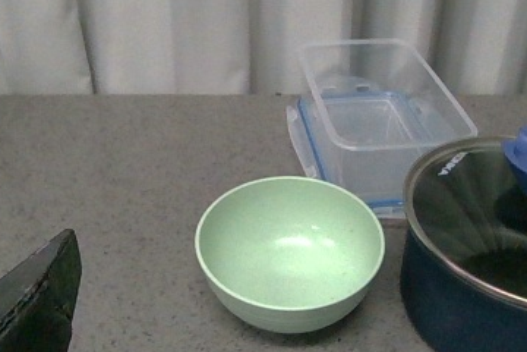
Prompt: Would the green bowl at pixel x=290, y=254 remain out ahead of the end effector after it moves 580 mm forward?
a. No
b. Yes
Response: a

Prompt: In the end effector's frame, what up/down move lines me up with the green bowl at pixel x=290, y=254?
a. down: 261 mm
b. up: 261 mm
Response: a

